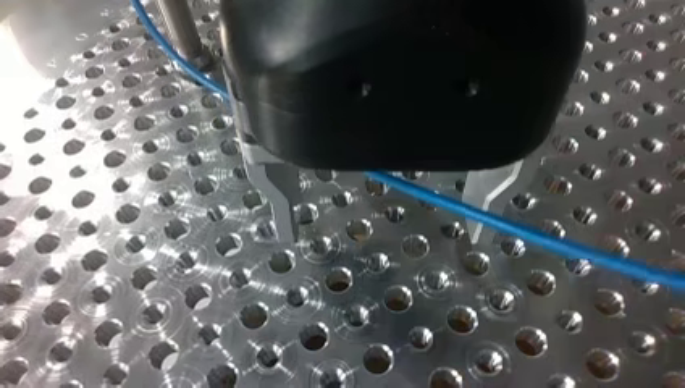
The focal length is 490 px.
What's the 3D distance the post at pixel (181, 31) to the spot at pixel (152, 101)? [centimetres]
Estimated: 3.2 centimetres.
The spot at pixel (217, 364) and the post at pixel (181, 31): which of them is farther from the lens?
The post at pixel (181, 31) is the farther one.
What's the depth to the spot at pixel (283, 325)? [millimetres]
Depth: 151 millimetres.
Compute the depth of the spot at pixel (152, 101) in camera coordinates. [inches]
Maybe 8.3 inches.
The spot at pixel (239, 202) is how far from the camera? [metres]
0.178 metres from the camera.
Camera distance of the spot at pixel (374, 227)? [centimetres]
Maybe 17.0 centimetres.
